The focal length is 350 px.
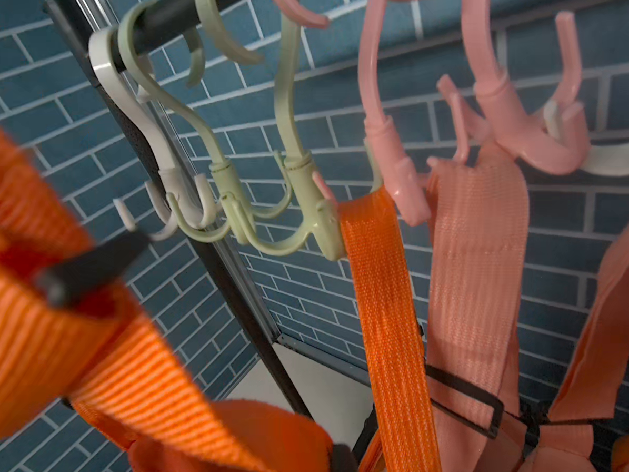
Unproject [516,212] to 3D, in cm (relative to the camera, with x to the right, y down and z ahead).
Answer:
(8.0, -0.8, 14.0)

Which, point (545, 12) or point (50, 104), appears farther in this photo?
point (50, 104)

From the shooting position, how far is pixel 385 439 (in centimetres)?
16.9

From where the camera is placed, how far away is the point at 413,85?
323 millimetres

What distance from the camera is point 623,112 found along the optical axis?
236 millimetres

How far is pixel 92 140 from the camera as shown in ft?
1.915

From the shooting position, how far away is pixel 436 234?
6.04 inches

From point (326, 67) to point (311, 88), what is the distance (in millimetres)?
32

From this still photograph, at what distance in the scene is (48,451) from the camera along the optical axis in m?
0.568

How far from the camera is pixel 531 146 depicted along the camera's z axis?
13.7 centimetres

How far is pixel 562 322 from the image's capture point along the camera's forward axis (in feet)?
1.175

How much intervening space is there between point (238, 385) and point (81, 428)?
0.284 m

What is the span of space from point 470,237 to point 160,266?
64.5 cm

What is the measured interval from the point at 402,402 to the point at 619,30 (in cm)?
24.3

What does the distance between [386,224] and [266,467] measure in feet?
0.361

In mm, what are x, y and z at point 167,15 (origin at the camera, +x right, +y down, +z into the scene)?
(-69, -96, 173)

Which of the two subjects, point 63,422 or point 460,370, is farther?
point 63,422

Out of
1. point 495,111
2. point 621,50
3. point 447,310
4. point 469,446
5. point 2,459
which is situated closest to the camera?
point 495,111

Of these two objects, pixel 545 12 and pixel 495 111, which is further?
pixel 545 12

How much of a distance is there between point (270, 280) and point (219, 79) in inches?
14.70

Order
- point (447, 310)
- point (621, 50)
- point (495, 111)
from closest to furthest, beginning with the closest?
point (495, 111)
point (447, 310)
point (621, 50)

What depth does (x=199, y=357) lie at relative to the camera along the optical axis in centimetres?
75.5

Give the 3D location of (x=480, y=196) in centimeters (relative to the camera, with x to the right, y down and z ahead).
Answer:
(6.6, -1.4, 14.1)
